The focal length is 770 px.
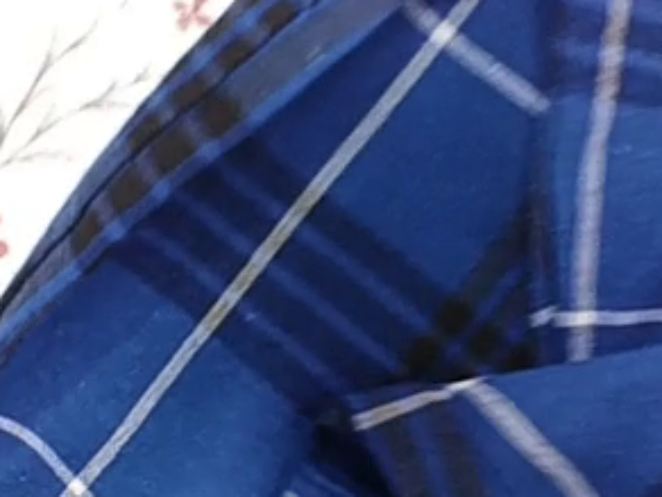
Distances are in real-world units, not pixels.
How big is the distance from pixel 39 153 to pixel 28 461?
0.243ft

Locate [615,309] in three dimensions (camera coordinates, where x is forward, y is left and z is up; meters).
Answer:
(0.148, -0.057, -0.013)

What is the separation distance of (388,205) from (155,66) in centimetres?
7.0

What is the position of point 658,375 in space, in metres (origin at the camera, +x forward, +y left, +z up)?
(0.143, -0.065, -0.026)

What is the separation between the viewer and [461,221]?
0.153 m

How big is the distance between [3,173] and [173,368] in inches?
2.69

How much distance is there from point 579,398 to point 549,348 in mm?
12

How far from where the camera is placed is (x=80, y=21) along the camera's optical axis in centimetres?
18.4

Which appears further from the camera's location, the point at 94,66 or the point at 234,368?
the point at 94,66

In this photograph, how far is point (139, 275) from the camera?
15.7 cm

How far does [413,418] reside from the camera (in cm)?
15.0

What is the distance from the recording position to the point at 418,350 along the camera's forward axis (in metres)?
0.156

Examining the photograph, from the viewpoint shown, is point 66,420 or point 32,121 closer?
point 66,420

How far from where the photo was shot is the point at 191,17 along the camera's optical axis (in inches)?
7.14

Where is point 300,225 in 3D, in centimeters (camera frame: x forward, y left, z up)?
(15.5, 0.6, 0.5)

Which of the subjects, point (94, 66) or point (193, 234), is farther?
point (94, 66)

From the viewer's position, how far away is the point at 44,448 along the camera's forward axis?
153 millimetres

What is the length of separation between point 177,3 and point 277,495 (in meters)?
0.118

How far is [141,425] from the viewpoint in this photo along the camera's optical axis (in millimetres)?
156

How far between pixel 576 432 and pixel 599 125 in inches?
2.38

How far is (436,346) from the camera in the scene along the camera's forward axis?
6.14 inches
